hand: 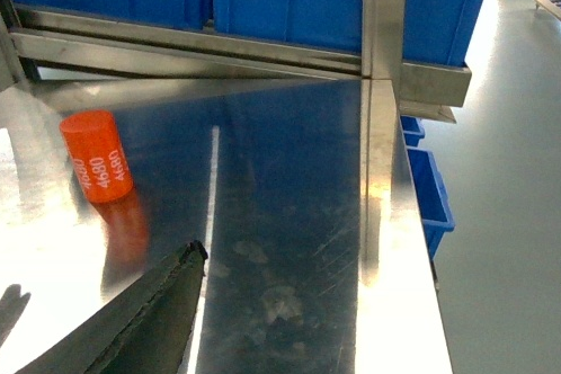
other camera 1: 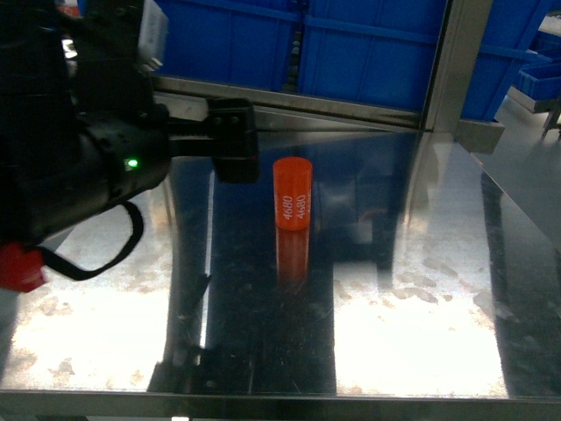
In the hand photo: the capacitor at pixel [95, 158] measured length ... 9.3 cm
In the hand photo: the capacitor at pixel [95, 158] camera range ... 43.0 cm
